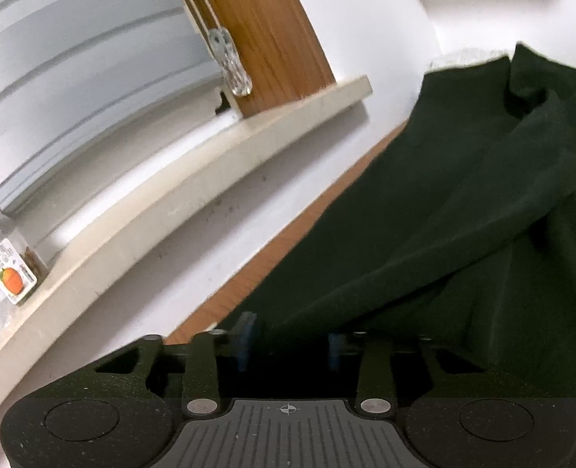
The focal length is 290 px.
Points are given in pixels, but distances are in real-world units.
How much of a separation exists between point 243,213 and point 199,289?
89 mm

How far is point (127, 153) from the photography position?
0.289m

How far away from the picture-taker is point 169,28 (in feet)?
0.871

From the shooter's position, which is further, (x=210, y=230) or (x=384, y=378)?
(x=210, y=230)

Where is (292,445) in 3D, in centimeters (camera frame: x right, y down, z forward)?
(0.1, 4.0, 4.6)

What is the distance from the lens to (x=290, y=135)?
0.895ft

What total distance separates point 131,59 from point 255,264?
266 millimetres

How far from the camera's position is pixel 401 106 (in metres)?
0.483

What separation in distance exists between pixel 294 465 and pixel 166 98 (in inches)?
13.18

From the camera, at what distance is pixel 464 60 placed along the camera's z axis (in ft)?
1.691

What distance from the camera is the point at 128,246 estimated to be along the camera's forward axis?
0.609 ft

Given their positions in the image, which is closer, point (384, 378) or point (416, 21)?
point (384, 378)

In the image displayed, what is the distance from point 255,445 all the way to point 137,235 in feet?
0.589

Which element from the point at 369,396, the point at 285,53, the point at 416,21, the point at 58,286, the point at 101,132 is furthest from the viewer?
the point at 416,21

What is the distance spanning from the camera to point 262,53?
293 mm

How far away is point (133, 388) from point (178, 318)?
0.212m

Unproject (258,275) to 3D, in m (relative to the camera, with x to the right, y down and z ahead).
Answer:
(-0.028, 0.040, 0.281)

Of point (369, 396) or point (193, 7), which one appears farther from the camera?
point (193, 7)

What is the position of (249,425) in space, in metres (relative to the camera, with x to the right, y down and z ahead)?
(-0.008, 0.039, 0.051)

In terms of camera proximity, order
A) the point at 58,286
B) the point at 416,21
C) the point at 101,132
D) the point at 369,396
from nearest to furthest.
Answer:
the point at 369,396, the point at 58,286, the point at 101,132, the point at 416,21

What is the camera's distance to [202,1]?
0.261m

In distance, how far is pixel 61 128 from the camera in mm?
211

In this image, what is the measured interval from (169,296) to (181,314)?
0.022m
